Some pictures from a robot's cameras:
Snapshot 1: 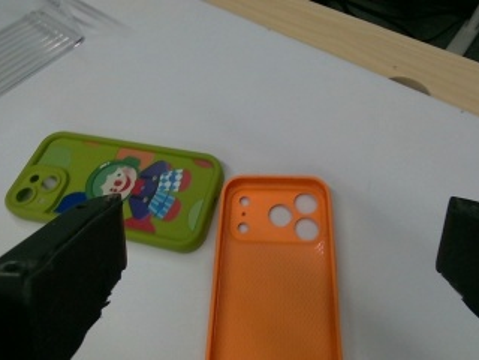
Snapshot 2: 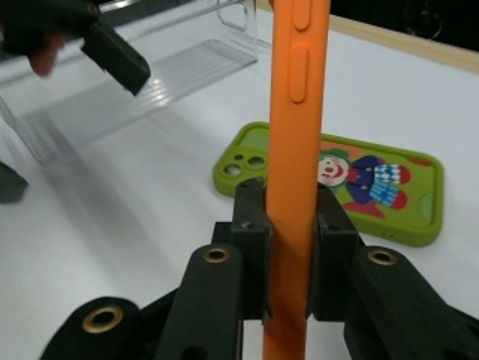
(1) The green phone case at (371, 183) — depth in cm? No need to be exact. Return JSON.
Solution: {"result_cm": 21}
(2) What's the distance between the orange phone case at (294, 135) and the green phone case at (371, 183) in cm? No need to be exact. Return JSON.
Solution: {"result_cm": 16}
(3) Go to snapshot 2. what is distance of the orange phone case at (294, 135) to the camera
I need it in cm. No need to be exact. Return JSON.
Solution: {"result_cm": 7}
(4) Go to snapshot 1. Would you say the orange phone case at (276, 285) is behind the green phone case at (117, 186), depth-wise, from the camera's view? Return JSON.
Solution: {"result": false}
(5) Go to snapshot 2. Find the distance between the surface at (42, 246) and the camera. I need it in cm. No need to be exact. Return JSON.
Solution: {"result_cm": 22}
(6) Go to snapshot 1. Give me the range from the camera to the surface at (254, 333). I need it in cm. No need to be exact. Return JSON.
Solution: {"result_cm": 19}
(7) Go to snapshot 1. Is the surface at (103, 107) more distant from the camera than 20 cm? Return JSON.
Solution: {"result": true}
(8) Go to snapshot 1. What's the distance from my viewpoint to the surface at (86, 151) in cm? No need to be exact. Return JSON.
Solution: {"result_cm": 26}
